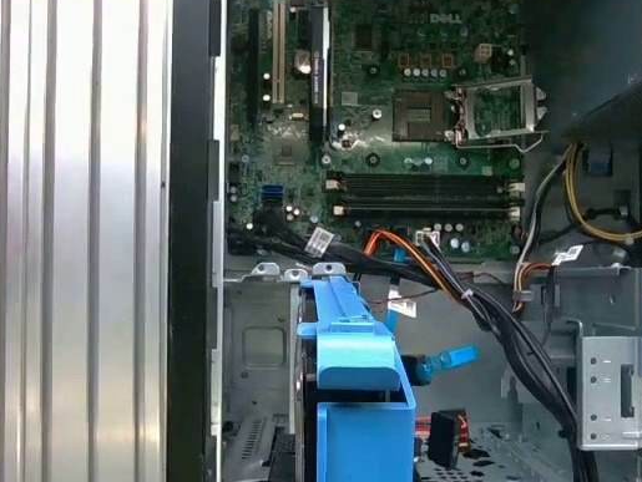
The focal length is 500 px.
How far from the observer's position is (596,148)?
1.391ft

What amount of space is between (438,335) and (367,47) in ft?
0.820

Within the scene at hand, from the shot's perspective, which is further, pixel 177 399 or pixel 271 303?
pixel 271 303

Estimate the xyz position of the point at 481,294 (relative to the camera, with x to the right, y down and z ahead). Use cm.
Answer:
(11.5, 3.9, 35.6)

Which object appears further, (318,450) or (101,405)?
(101,405)

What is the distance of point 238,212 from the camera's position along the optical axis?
0.404 meters

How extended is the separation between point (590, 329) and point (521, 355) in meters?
0.047

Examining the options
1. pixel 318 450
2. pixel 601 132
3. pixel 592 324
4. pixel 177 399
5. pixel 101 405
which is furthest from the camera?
pixel 101 405

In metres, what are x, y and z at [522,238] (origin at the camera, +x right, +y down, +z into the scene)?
(0.166, -0.002, 0.411)

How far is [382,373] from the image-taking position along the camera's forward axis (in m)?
0.105

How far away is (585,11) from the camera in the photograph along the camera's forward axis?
0.345 metres

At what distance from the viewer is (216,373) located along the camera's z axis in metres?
0.250

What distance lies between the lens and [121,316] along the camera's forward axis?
0.416m

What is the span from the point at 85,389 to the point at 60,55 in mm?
290

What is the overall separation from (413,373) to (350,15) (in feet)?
1.049

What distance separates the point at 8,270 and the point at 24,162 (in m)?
0.095

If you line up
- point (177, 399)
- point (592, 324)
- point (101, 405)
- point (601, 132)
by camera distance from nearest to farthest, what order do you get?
1. point (177, 399)
2. point (592, 324)
3. point (601, 132)
4. point (101, 405)

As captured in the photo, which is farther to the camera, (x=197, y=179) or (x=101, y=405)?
(x=101, y=405)

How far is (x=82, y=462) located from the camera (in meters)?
0.403

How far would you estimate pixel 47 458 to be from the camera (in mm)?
404

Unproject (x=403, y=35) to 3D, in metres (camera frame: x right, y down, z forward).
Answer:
(0.069, -0.172, 0.424)

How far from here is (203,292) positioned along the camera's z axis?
0.806 feet

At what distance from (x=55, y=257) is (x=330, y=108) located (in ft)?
0.874
